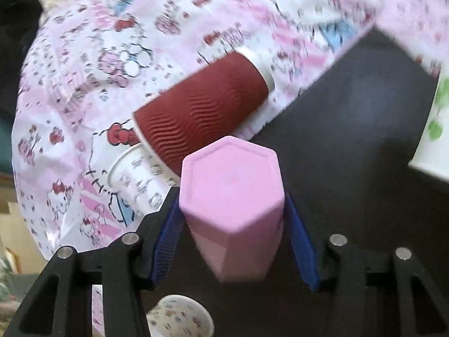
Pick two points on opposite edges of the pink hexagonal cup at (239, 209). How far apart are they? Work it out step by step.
Actual span ≈ 4.7 cm
Edge pixels: (180, 209), (284, 209)
Span in pixels = 284 - 180 = 104 px
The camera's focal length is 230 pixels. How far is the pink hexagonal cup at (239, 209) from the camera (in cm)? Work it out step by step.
Distance from the camera = focal length × actual span / span in pixels = 230 × 4.7 / 104 = 10.4 cm
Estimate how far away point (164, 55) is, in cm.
31.0
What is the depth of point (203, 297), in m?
0.204
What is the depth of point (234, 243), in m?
0.098
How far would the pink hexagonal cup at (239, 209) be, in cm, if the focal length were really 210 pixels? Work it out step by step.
Distance from the camera = focal length × actual span / span in pixels = 210 × 4.7 / 104 = 9.5 cm
